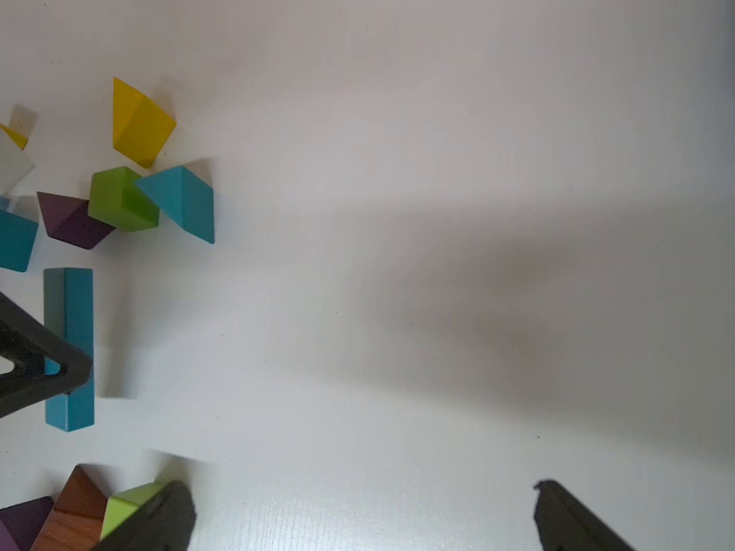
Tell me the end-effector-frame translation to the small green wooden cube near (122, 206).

0.154 m to the left, 0.041 m up, 0.170 m forward

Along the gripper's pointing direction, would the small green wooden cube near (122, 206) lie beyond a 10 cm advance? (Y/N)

Y

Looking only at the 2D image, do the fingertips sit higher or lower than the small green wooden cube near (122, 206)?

lower

